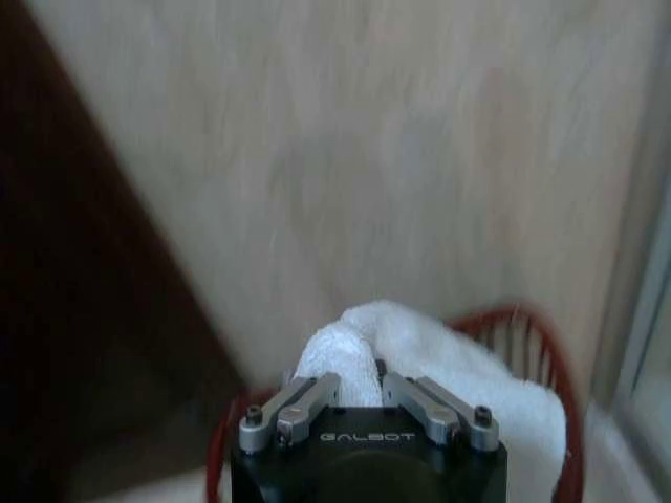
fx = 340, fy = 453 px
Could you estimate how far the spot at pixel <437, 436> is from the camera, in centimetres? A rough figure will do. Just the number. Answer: 13
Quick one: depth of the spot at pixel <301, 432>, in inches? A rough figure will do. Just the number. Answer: 5
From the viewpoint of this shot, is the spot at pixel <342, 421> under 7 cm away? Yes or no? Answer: No
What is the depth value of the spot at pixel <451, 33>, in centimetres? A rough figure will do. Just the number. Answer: 30
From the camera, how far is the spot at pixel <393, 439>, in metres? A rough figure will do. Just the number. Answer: 0.13
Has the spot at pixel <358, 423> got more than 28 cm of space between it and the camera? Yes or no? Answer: No
